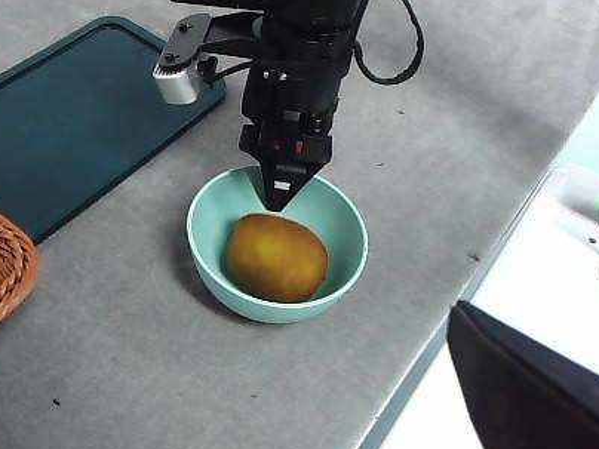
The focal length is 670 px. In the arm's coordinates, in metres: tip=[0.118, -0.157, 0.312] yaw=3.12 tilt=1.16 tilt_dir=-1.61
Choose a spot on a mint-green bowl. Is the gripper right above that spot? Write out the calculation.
Mint-green bowl: pixel (202, 236)
Where the gripper would land: below the image
Gap right in the image ~ 0.008 m
Gap up in the image ~ 0.233 m
Image right, in the arm's axes = (cos(yaw), sin(yaw)) = (cos(3.12), sin(3.12)) = (-1.000, 0.022)
Image up, in the arm's axes = (-sin(yaw), cos(yaw)) = (-0.022, -1.000)
Move = gap right * image right + gap up * image up = 0.008 * (-1.000, 0.022) + 0.233 * (-0.022, -1.000) = (-0.013, -0.233) m
Target = tip + move = (0.118, -0.157) + (-0.013, -0.233) = (0.105, -0.390) m
Length of the move = sqrt((-0.013)**2 + (-0.233)**2) = 0.233 m
Lined up (within 0.02 m)? 0.233 >= 0.02, so no
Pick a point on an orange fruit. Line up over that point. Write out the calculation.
Orange fruit: pixel (276, 258)
Where the gripper would land: below the image
Gap right in the image ~ 0.057 m
Gap up in the image ~ 0.205 m
Image right, in the arm's axes = (cos(yaw), sin(yaw)) = (cos(3.12), sin(3.12)) = (-1.000, 0.022)
Image up, in the arm's axes = (-sin(yaw), cos(yaw)) = (-0.022, -1.000)
Move = gap right * image right + gap up * image up = 0.057 * (-1.000, 0.022) + 0.205 * (-0.022, -1.000) = (-0.062, -0.204) m
Target = tip + move = (0.118, -0.157) + (-0.062, -0.204) = (0.056, -0.361) m
Length of the move = sqrt((-0.062)**2 + (-0.204)**2) = 0.213 m
Already lined up (within 0.02 m)? 0.213 >= 0.02, so no
